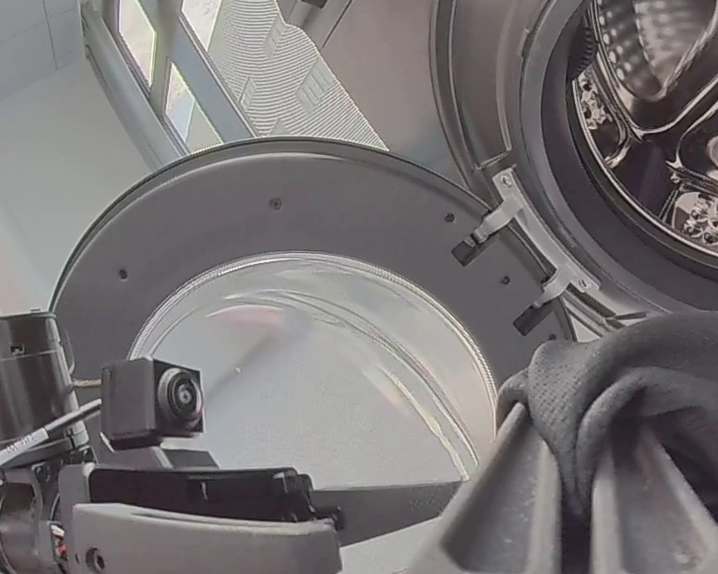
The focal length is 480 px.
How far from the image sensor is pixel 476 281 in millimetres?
370

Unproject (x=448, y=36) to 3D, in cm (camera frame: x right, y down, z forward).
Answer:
(5.4, -17.4, 30.5)

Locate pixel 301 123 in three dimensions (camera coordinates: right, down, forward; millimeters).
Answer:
(-294, -731, 2228)

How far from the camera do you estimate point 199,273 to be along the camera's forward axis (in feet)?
1.233

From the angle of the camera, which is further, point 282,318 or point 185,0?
point 185,0

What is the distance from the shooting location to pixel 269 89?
2304 millimetres

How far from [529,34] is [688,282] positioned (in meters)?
0.247

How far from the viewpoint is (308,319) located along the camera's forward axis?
0.352m

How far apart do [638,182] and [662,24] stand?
7.52 inches

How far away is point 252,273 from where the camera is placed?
1.218 feet

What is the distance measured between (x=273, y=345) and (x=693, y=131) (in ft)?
1.703

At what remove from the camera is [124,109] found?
12.075 ft

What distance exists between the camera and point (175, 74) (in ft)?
10.232

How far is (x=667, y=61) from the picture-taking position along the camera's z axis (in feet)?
1.404

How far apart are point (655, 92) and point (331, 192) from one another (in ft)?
1.388

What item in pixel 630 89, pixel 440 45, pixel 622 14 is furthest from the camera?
pixel 630 89

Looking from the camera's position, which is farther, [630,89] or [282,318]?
[630,89]

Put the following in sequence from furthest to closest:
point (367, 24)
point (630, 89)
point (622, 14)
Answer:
point (630, 89) → point (622, 14) → point (367, 24)

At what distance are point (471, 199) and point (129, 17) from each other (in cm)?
351.1

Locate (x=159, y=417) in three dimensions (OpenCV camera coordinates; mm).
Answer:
(-75, 50, 190)

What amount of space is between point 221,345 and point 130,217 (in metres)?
0.111

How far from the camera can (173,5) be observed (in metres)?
2.544

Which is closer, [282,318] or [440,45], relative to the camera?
[440,45]
